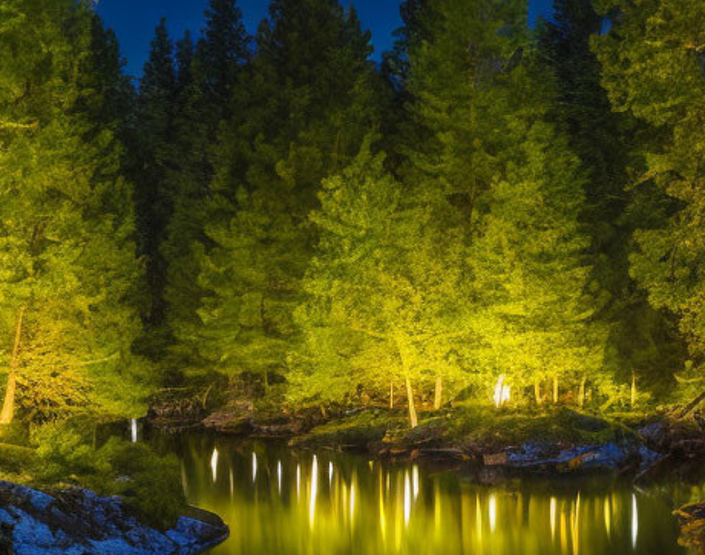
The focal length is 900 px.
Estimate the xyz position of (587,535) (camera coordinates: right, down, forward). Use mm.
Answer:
(4839, 5362, 19034)

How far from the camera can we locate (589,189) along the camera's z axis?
4188 centimetres

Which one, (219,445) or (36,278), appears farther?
(219,445)

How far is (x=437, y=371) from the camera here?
110ft

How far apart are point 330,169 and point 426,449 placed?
593 inches

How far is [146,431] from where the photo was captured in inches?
1560

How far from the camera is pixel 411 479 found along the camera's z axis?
27.0 meters

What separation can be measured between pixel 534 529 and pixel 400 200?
2133cm

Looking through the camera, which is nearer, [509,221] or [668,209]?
[509,221]

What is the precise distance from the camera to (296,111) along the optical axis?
43974 mm

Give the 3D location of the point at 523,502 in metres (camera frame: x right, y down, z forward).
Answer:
(4.31, 5.73, 23.26)

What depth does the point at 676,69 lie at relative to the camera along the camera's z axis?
16.1m

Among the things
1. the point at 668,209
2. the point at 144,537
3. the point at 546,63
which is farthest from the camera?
the point at 546,63

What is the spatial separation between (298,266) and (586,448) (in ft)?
52.5

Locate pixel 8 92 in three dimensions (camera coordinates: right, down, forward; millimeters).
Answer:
(-8321, -4465, 21291)

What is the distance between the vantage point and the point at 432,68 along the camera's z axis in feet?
133

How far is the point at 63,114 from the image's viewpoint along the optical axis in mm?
23231

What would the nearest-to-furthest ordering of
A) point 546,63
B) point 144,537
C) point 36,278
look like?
point 144,537, point 36,278, point 546,63

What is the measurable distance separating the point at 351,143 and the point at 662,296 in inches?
964

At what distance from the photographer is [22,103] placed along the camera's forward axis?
2140 cm

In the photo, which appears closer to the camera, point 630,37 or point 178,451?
point 630,37

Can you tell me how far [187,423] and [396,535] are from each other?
80.9 ft

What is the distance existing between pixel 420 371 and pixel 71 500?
19.1 meters
